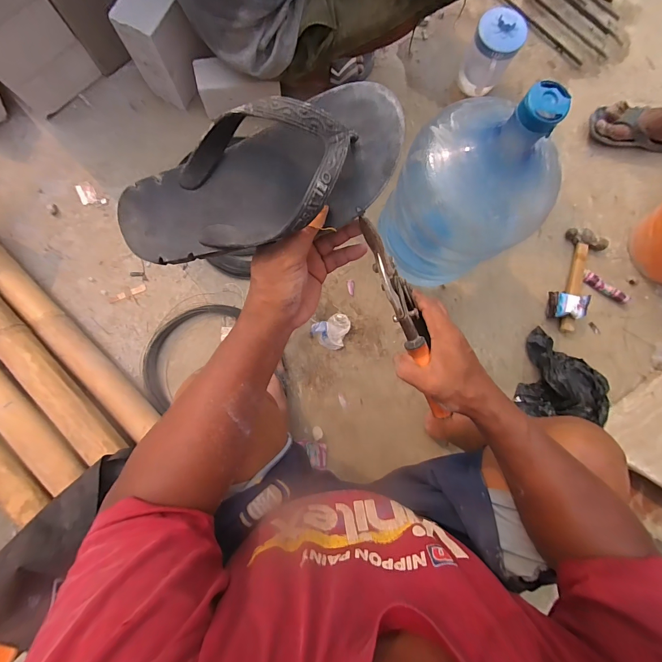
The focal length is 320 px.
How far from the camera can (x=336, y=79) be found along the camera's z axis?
91.5cm

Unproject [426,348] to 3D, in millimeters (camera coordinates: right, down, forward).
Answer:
(98, 18, 331)

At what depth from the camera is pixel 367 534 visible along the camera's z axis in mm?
320

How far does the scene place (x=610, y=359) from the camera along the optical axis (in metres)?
0.885

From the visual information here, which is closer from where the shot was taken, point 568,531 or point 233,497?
point 568,531

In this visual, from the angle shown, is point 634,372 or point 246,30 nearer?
point 246,30

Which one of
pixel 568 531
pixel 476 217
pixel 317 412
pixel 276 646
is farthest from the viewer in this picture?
pixel 317 412

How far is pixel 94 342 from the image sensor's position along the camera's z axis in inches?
32.72

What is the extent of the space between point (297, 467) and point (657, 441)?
86.5 cm

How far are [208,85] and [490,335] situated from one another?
991mm

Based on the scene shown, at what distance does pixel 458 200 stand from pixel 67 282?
0.963 meters

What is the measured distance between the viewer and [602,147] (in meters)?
0.957

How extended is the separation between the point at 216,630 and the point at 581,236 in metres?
1.142

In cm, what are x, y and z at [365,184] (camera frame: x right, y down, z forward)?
(2.9, -12.1, 26.5)

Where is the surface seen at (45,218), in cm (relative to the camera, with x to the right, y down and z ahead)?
(-76.9, -30.4, 86.9)

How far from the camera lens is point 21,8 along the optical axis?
690 millimetres

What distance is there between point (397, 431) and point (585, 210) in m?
0.850

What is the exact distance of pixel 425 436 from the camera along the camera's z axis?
860 mm

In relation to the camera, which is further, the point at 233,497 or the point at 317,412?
the point at 317,412

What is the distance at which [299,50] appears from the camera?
2.218 feet

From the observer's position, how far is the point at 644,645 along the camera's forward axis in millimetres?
214

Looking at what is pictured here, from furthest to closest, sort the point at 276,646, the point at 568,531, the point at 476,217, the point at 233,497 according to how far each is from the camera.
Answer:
the point at 476,217 → the point at 233,497 → the point at 568,531 → the point at 276,646

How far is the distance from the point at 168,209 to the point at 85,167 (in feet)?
2.708
